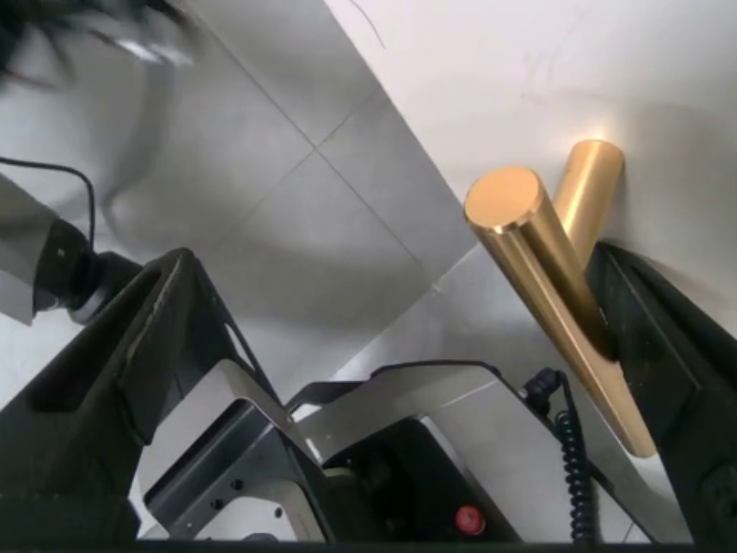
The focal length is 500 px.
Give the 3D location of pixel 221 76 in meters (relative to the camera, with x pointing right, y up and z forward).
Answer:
(-0.173, 0.235, 0.582)

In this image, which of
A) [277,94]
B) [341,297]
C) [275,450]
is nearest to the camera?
[275,450]

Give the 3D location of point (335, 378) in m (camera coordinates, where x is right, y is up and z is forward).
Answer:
(-0.066, -0.201, 0.986)

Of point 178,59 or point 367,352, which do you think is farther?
point 367,352

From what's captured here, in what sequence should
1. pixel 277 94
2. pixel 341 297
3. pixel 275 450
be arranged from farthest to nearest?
pixel 341 297 → pixel 277 94 → pixel 275 450

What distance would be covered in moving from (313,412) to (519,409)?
0.292 meters

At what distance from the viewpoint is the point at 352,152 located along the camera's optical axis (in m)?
0.711

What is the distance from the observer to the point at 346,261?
2.718ft

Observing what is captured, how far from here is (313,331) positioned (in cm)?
89.5

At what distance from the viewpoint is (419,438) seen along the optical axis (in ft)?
2.096

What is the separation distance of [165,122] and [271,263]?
0.261m

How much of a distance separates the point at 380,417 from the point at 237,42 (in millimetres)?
499

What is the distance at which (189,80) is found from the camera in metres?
0.572

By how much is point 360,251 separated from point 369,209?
3.05 inches

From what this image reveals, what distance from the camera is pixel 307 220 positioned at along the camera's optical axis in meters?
0.751

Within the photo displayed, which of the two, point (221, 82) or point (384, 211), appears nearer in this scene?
point (221, 82)

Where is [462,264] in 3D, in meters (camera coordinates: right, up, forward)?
(0.173, 0.021, 0.935)

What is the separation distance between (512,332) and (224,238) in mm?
476

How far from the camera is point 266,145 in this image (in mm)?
653

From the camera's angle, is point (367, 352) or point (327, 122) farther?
point (367, 352)

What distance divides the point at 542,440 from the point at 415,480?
15.9 cm

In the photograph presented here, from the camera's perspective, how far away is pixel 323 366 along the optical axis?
0.964m

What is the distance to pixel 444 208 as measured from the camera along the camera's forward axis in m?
0.845
